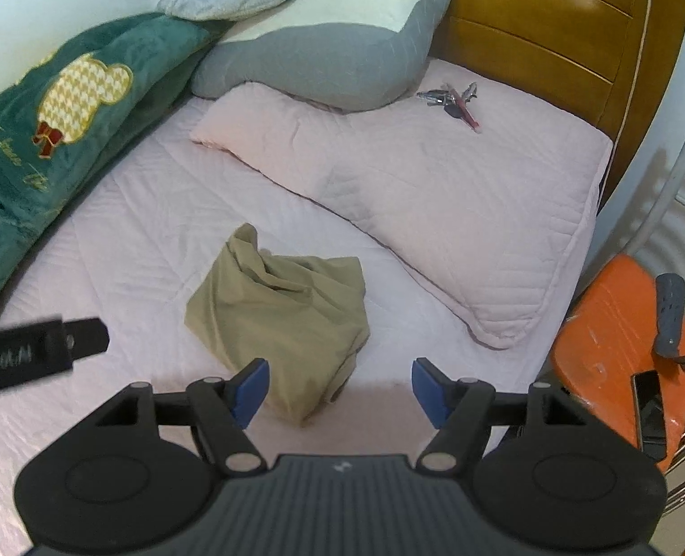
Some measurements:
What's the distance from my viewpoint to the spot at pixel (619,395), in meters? ~0.379 meters.
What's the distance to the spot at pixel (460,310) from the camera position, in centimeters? ~34.8 centimeters.
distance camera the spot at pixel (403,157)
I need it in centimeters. ~42.1 centimeters.
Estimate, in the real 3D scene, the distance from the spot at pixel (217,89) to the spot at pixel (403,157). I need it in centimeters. ~46.6 centimeters.
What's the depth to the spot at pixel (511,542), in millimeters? ~34 millimeters.
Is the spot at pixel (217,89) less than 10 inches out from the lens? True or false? False.
